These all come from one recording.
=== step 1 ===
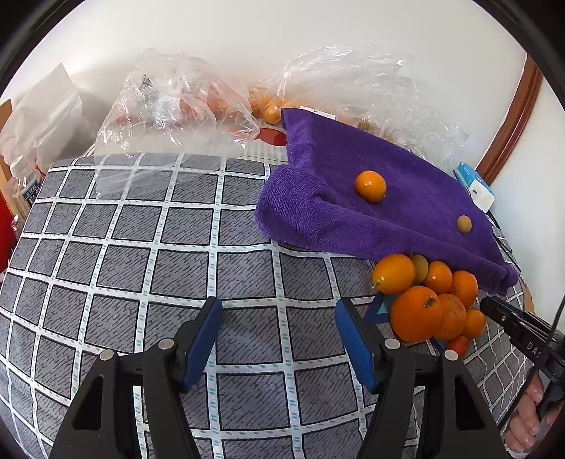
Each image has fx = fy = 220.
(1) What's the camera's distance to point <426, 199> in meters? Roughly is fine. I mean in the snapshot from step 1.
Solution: 0.26
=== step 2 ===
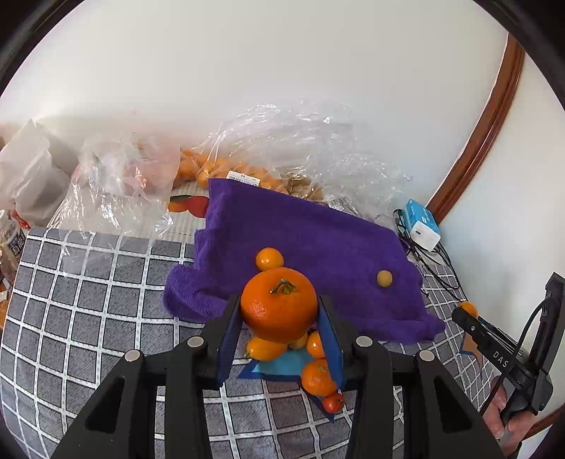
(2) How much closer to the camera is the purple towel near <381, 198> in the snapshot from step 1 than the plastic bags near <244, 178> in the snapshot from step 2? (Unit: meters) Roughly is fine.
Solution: 0.14
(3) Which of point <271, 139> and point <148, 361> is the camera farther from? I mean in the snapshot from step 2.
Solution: point <271, 139>
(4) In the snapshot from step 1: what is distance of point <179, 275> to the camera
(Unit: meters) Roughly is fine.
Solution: 0.13
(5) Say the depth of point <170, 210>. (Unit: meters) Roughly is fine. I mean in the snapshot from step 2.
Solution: 0.29
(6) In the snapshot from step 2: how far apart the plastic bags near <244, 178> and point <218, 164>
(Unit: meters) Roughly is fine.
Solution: 0.05
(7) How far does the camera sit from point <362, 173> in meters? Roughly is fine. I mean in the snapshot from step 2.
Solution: 0.41
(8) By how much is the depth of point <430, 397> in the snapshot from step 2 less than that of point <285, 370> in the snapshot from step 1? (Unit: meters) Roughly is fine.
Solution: 0.06
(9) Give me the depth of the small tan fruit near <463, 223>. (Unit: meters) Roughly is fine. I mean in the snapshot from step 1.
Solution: 0.24
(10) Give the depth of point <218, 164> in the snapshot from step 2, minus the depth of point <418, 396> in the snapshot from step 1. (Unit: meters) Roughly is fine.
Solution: 0.24
